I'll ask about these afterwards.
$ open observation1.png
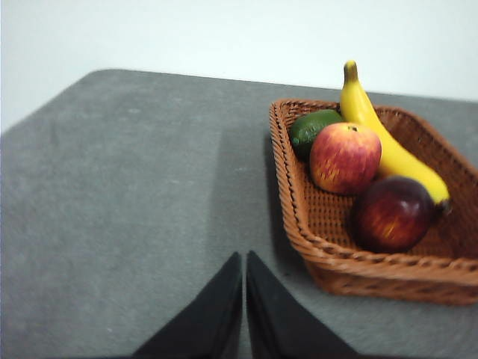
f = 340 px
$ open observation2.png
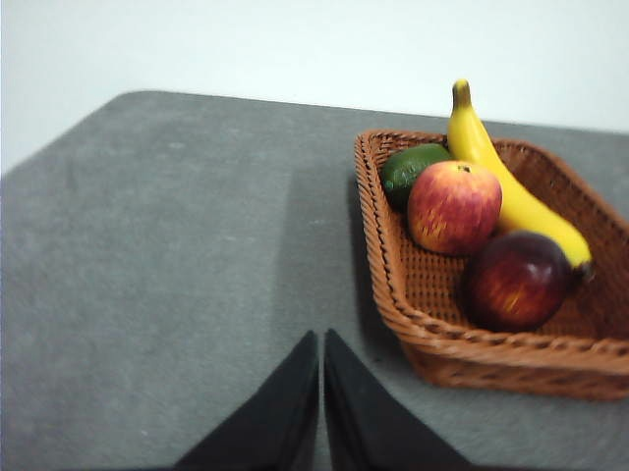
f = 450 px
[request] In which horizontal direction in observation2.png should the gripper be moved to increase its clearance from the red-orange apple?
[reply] Left.
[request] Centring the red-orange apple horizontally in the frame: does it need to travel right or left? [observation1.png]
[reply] Left.
